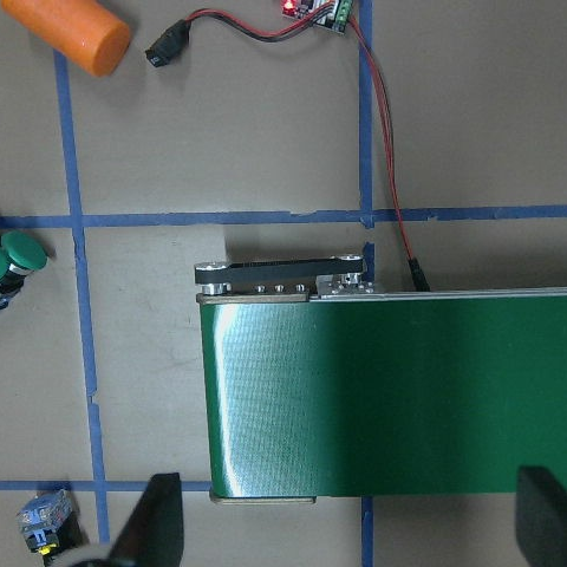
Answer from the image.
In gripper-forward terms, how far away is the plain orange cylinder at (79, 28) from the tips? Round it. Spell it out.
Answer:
twenty-five centimetres
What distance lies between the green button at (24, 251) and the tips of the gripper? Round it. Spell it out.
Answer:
thirty-seven centimetres
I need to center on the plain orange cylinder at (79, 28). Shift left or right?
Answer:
left
